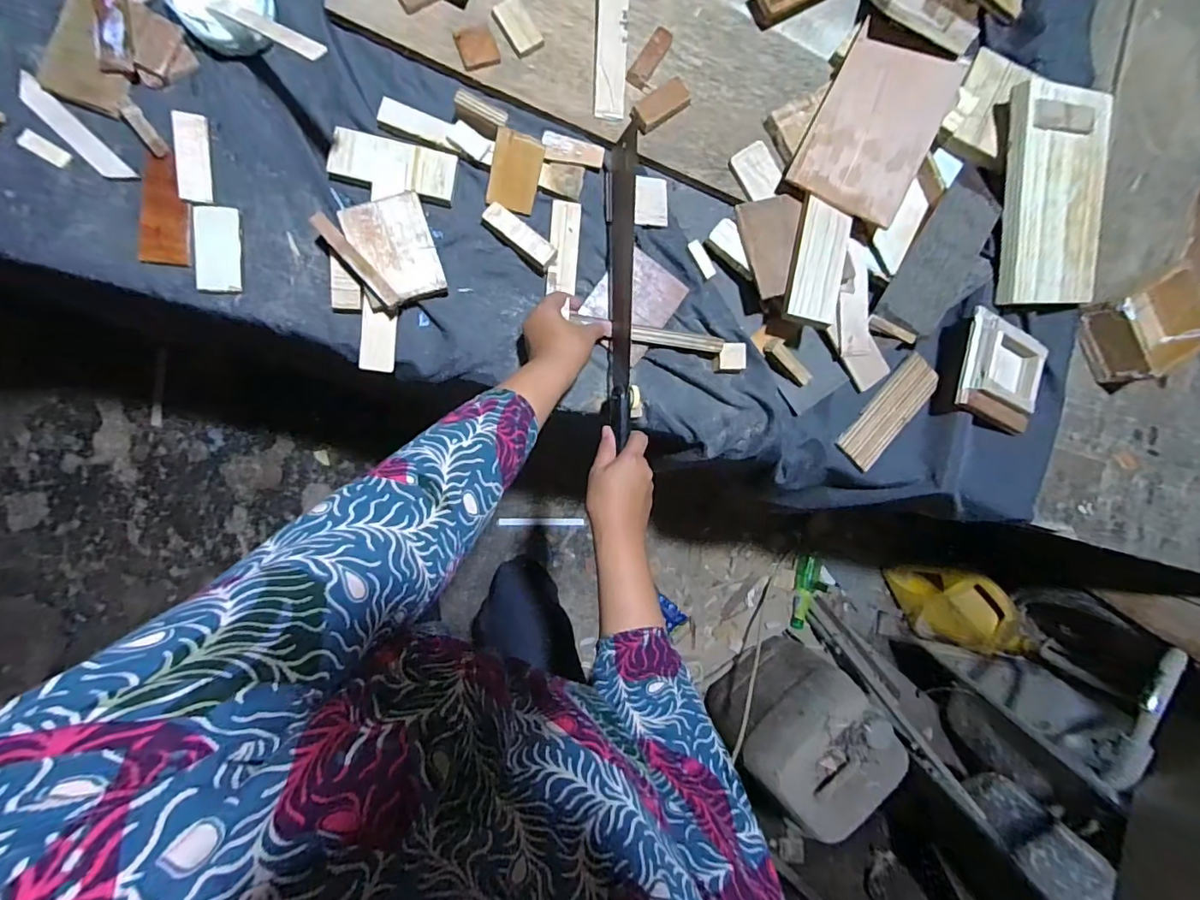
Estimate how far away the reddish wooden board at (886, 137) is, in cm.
54.8
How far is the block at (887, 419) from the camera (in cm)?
61.7
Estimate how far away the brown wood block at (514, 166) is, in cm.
53.5
